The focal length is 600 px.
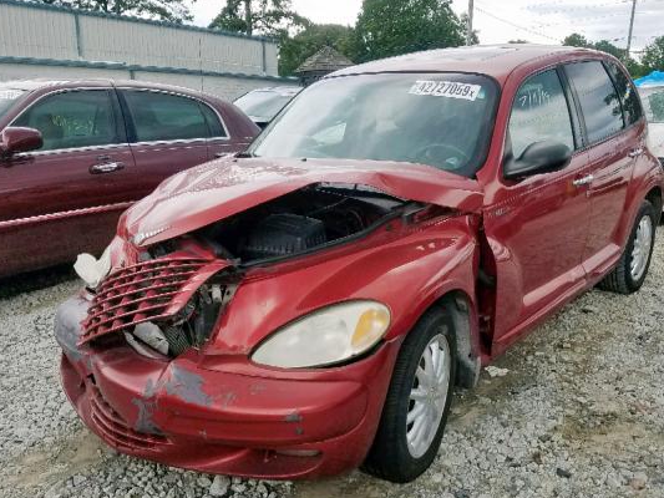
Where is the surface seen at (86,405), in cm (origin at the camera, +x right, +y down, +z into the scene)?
(-93, 60, 228)

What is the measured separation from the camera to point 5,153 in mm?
4109

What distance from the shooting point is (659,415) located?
283 cm

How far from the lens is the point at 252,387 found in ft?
6.01

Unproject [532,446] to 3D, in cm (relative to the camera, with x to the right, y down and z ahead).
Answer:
(88, 87, 259)

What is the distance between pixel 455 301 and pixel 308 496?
94 centimetres

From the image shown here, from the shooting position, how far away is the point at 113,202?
4.71 meters

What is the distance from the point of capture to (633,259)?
4395mm

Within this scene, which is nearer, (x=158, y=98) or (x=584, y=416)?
(x=584, y=416)

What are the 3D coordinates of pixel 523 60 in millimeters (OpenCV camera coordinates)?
(1027, -1009, 3170)

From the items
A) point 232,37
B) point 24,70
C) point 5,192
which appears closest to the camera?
point 5,192

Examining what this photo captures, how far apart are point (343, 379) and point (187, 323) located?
0.59 metres

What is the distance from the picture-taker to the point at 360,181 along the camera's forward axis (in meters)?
2.16

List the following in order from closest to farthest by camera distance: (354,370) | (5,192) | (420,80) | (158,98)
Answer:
(354,370) → (420,80) → (5,192) → (158,98)

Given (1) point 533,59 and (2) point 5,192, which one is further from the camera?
(2) point 5,192

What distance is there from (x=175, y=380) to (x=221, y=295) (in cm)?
34

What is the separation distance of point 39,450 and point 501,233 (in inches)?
88.3

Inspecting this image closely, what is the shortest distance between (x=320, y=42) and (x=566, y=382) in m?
56.7

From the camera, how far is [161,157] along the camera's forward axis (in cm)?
499

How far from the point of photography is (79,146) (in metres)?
4.62

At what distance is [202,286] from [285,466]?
66 cm

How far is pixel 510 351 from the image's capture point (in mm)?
3539

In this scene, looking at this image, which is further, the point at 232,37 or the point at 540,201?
the point at 232,37
